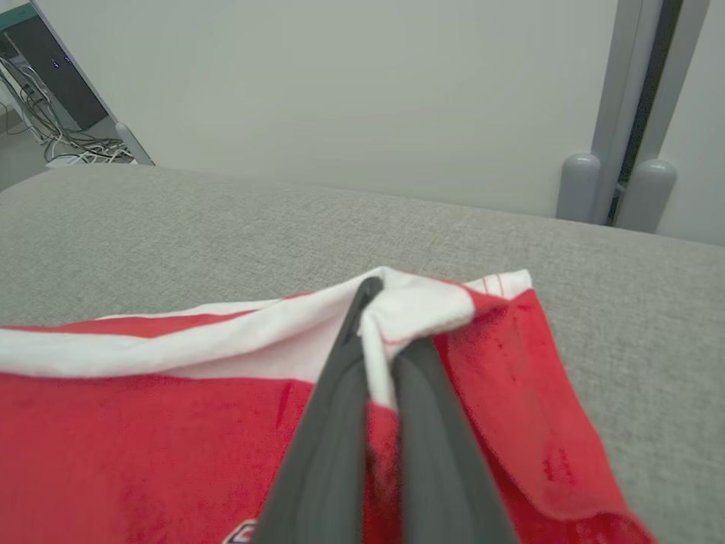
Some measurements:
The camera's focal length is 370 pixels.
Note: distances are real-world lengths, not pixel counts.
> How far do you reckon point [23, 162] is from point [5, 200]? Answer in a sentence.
A straight line from point [23, 162] to point [5, 200] would be 130.7 centimetres long.
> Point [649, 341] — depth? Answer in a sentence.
The distance from the camera to point [649, 341] is 12.1 centimetres.
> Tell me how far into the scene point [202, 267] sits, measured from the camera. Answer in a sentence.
The camera sees point [202, 267] at a depth of 21.4 centimetres.
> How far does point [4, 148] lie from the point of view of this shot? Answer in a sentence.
The distance from the camera to point [4, 148] is 133.6 centimetres.
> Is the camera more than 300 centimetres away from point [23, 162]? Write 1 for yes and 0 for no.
0
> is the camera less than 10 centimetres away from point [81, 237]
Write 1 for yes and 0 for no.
0
